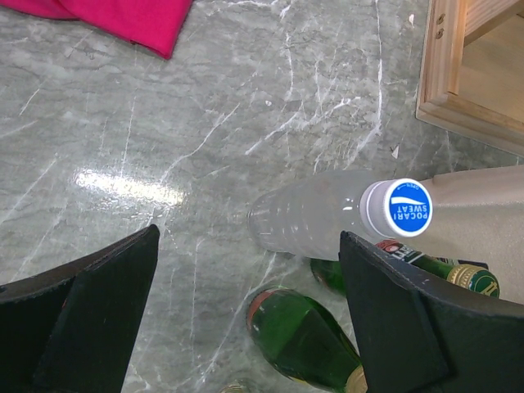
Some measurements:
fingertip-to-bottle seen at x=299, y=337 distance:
0.125 m
